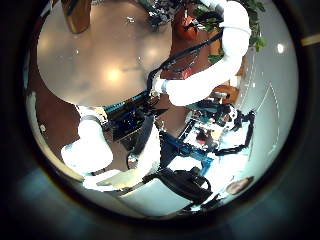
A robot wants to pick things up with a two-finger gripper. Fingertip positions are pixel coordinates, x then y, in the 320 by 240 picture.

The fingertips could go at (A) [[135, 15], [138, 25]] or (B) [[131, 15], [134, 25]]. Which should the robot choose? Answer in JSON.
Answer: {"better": "B", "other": "misses"}

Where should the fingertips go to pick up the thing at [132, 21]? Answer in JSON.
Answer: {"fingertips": [[124, 14], [135, 25]]}

